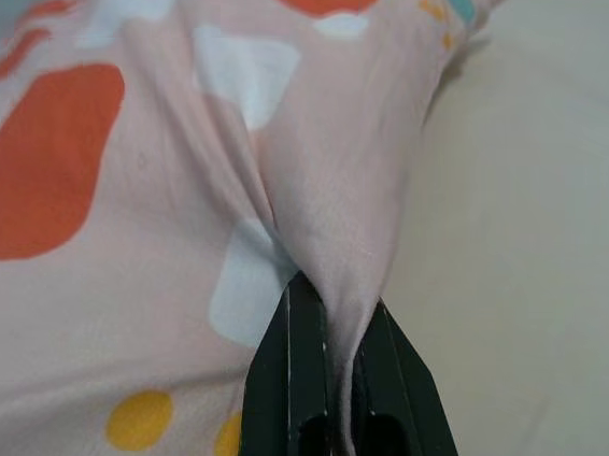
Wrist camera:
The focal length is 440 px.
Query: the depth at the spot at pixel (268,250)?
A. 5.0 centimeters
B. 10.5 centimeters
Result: B
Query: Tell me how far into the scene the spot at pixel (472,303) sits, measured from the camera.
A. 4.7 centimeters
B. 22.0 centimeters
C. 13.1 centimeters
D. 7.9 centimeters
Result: B
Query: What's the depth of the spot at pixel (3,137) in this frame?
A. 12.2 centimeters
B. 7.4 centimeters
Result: A
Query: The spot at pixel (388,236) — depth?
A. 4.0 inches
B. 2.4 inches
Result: A
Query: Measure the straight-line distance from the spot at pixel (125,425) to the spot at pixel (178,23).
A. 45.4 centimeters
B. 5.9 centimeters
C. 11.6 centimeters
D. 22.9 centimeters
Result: C
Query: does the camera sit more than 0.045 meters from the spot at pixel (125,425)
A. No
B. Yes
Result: B
